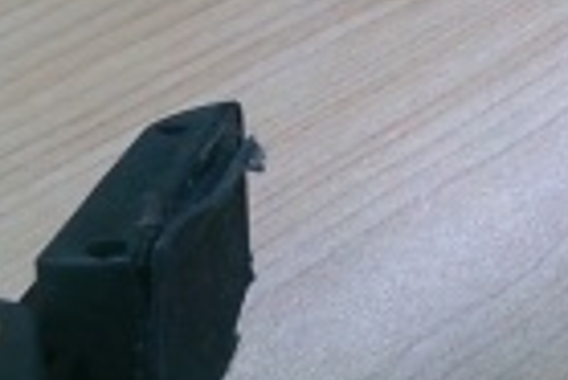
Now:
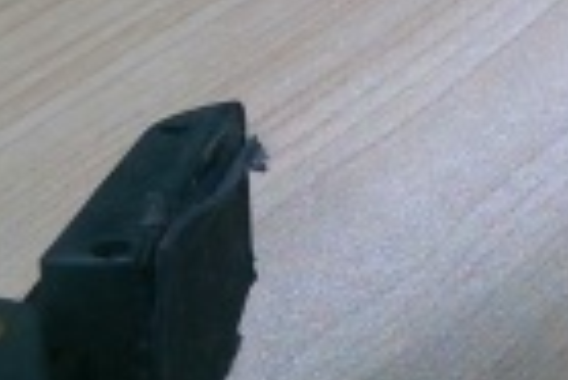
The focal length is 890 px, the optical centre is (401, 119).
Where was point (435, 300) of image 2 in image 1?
[541, 305]
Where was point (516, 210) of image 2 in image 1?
out of view
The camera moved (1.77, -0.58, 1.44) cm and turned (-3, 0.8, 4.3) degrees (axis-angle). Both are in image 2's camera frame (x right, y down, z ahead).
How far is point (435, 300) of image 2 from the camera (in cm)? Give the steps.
In image 1: (541, 305)
Lens distortion: small
Corrected for the turn = (541, 305) rotated by (3, -0.8, -4.3) degrees = (539, 246)
Parallax in x = 539 - 435 = 104 px
Pixels from centre = 539 - 401 = 138 px
Depth = (focal length × move right - pixels from centre × move ahead) / parallax = (890 × 1.77 - 138 × 1.44) / 104 = (1575.3 - 198.72) / 104 = 1376.58 / 104 = 13.2 cm
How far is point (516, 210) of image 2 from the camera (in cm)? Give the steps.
In image 1: out of view, so can't triangulate
Depth ≈ 14.0 cm
